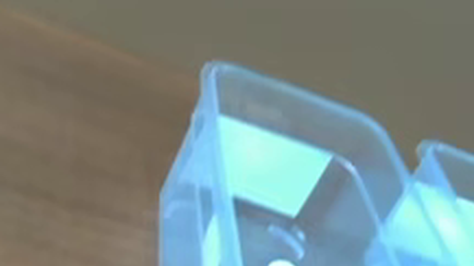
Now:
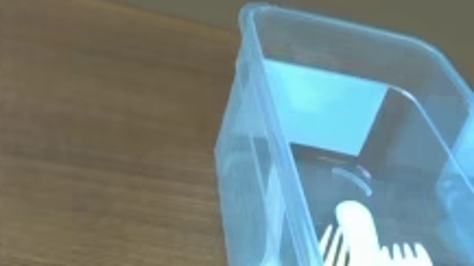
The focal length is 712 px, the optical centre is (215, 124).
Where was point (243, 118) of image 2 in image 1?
[192, 168]
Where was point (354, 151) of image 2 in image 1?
[293, 212]
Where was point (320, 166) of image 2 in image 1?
[257, 222]
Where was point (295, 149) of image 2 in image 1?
[237, 203]
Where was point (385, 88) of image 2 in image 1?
[329, 156]
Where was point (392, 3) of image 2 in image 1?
[345, 71]
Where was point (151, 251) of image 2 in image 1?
out of view
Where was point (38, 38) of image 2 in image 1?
[0, 58]
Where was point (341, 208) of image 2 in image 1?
out of view
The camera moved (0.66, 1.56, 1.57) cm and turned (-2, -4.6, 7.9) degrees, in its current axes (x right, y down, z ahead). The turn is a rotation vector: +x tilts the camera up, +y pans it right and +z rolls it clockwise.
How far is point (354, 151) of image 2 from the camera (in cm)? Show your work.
Same point in image 1: (293, 212)
Lens distortion: small
Without the rotation = (293, 212) rotated by (2, 4.6, -7.9) degrees = (361, 172)
Shift in y = 172 − 151 = 21 px
Pixels from centre = 172 − 124 = 48 px
Depth = (focal length × move down − pixels from centre × move ahead) / shift = (712 × 1.56 − 48 × 1.57) / 21 = (1110.72 − 75.36) / 21 = 1035.36 / 21 = 49.3 cm
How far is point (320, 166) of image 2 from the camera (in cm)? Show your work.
Same point in image 1: (257, 222)
Lens distortion: small
Without the rotation = (257, 222) rotated by (2, 4.6, -7.9) degrees = (326, 187)
Shift in y = 187 − 166 = 21 px
Pixels from centre = 187 − 124 = 63 px
Depth = (focal length × move down − pixels from centre × move ahead) / shift = (712 × 1.56 − 63 × 1.57) / 21 = (1110.72 − 98.91) / 21 = 1011.81 / 21 = 48.2 cm
